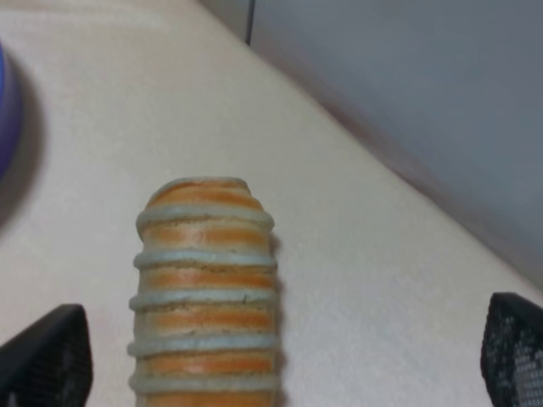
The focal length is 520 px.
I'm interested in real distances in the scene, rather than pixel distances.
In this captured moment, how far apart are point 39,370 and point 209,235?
119mm

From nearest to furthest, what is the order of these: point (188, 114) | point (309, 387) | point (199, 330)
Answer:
point (199, 330)
point (309, 387)
point (188, 114)

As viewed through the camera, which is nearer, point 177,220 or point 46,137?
point 177,220

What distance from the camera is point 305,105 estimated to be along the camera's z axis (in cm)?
28.8

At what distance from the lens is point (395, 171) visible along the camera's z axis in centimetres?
28.5

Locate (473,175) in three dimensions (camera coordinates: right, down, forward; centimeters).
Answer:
(10.5, -1.5, 27.4)

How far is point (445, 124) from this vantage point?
263mm

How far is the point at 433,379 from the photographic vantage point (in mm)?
253

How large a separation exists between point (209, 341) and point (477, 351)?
14.2 cm

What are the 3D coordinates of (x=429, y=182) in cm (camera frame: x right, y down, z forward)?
(8.7, -1.2, 28.9)

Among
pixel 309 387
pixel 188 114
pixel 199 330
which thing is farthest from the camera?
pixel 188 114

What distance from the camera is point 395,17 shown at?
0.240 metres

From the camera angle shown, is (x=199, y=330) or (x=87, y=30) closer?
(x=199, y=330)

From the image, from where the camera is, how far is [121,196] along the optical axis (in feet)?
0.848

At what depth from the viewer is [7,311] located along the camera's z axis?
0.771ft

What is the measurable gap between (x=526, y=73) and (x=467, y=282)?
0.365 ft

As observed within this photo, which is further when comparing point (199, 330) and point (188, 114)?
point (188, 114)

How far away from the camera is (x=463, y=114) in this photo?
0.250 metres

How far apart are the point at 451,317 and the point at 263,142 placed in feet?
0.436

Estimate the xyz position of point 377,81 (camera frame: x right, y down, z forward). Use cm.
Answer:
(5.5, -6.5, 27.6)

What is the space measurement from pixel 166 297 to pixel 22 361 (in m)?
0.112

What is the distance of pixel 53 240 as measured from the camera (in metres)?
0.247

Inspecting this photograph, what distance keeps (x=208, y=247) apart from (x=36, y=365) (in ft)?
0.385
